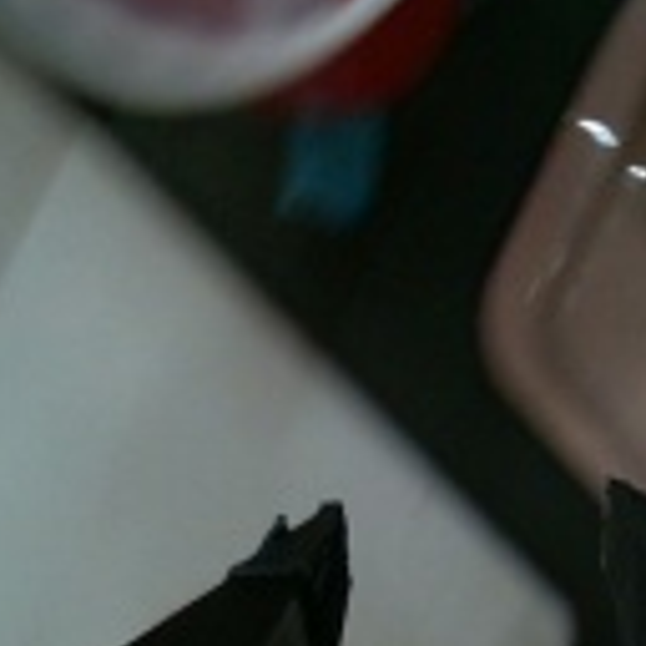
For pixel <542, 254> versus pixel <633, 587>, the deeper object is pixel <542, 254>.
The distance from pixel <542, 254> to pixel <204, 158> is 100 mm.
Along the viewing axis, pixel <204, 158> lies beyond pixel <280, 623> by 133 mm.
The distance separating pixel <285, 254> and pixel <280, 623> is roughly 135 mm.
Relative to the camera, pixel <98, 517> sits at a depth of 242 mm.
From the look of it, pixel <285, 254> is 235 mm from the camera.
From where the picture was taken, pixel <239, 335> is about 234 mm away.
